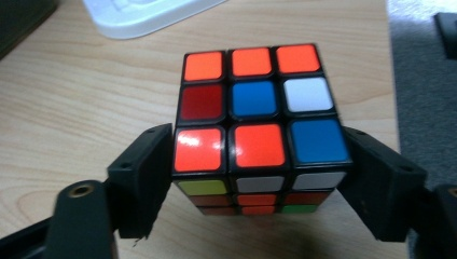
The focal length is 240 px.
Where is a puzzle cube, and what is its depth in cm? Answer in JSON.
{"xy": [259, 130], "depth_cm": 7.2}
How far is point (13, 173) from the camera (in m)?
0.144
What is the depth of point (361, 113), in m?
0.141
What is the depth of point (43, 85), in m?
0.182
